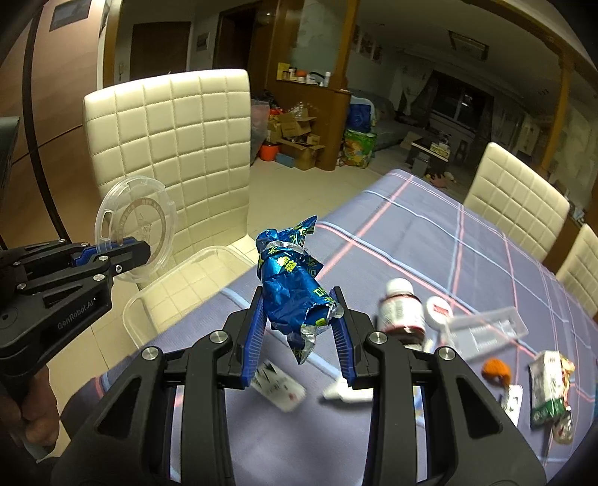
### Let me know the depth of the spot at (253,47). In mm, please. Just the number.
1924

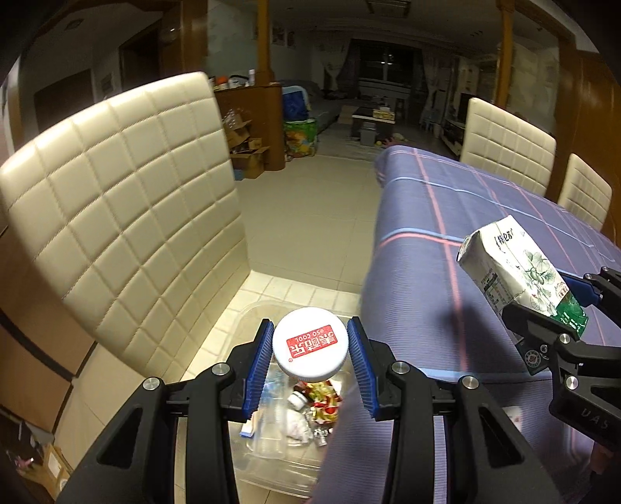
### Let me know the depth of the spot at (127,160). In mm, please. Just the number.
224

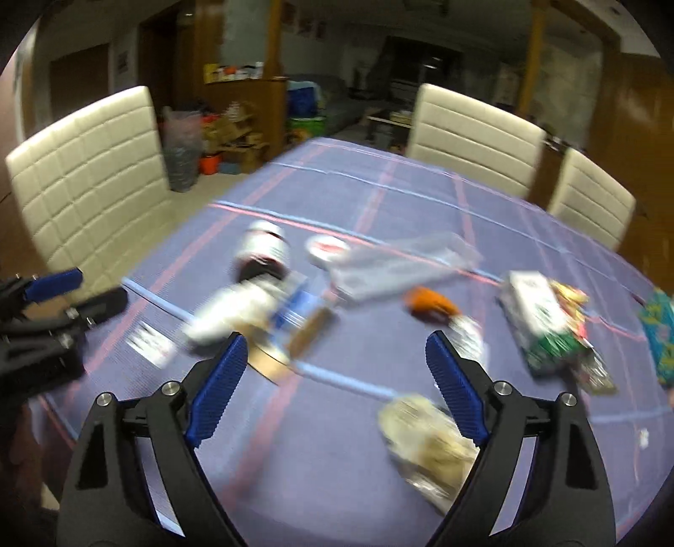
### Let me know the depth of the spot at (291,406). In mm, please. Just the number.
154

